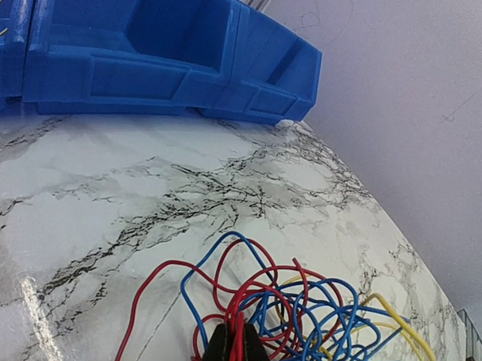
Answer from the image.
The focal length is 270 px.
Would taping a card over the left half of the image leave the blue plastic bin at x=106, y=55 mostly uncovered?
no
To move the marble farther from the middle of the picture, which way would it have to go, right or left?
left
